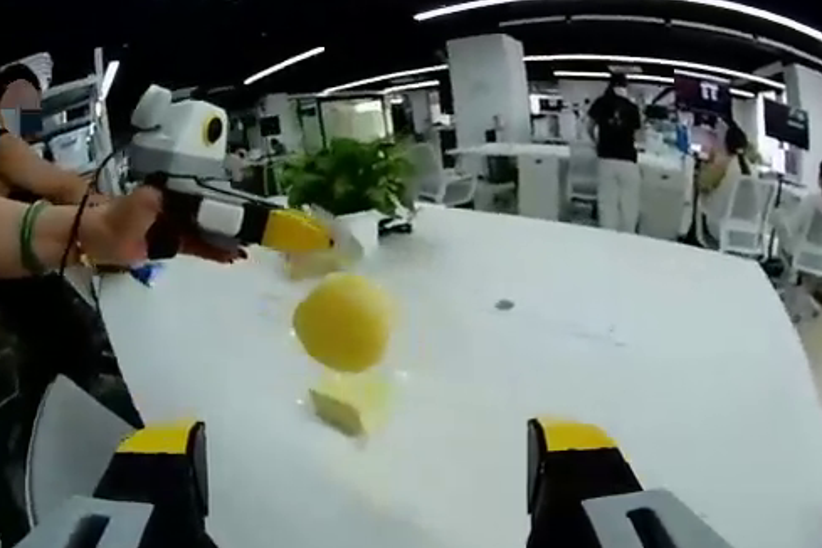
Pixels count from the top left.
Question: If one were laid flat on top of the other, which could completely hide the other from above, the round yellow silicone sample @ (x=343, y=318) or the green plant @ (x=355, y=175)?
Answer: The green plant

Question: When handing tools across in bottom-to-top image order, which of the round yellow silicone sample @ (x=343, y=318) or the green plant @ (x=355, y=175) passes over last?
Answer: The green plant

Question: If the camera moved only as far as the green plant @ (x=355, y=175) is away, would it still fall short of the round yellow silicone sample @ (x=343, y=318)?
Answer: No

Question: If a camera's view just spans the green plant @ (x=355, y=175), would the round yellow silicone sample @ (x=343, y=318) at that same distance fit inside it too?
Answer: Yes

